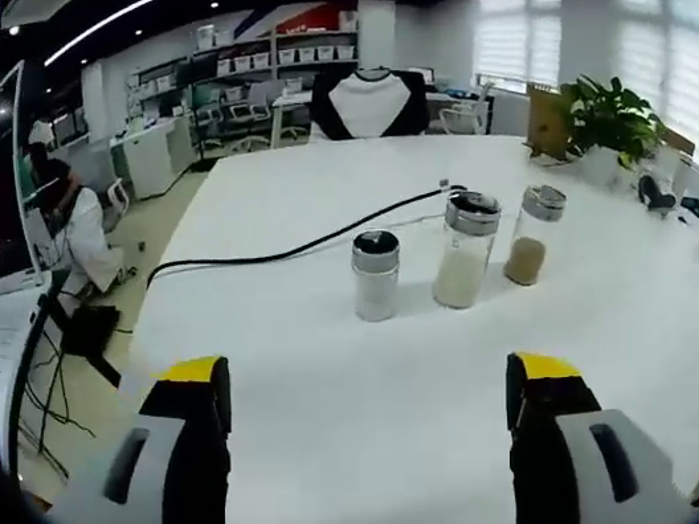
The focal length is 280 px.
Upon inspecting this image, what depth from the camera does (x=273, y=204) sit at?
1.716 feet

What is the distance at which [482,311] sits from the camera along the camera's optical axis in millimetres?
288

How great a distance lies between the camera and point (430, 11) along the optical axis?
334.9cm

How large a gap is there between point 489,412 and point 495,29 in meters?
4.082

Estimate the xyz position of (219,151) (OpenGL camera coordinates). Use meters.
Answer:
(-2.029, 1.630, -3.686)

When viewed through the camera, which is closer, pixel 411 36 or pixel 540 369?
pixel 540 369

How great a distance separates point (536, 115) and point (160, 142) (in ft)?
10.910

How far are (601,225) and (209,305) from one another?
725 mm

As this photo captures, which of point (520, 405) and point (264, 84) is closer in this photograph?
point (520, 405)

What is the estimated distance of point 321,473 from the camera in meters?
0.169

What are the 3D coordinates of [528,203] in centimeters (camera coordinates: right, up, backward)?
(20.0, 6.3, -26.0)

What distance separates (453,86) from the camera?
9.428ft

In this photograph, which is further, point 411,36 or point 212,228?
point 411,36

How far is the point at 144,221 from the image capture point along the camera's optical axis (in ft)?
7.059

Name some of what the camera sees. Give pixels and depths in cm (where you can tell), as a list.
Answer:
- white table (335, 425): 20.3 cm
- black cable (290, 253)
- potted plant (610, 121)

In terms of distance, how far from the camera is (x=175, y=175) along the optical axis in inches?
113.19

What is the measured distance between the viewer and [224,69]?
3.452 meters

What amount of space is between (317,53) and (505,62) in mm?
2905
